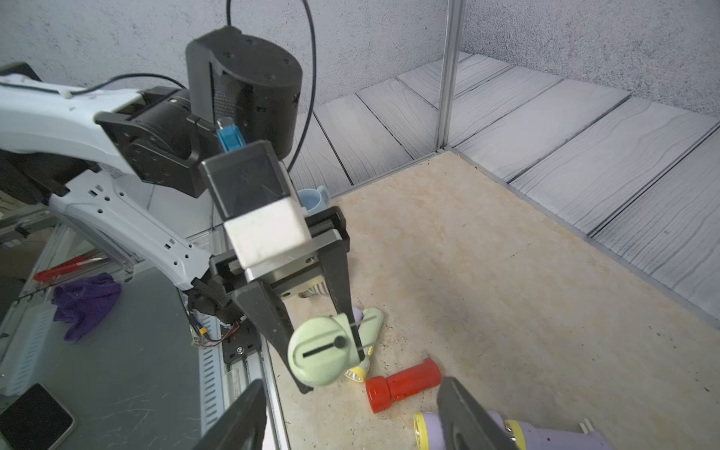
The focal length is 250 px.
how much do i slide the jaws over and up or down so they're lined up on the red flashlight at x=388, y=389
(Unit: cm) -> 4.9 to the right, 28.0 down
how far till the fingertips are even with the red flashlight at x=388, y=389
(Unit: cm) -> 19.0
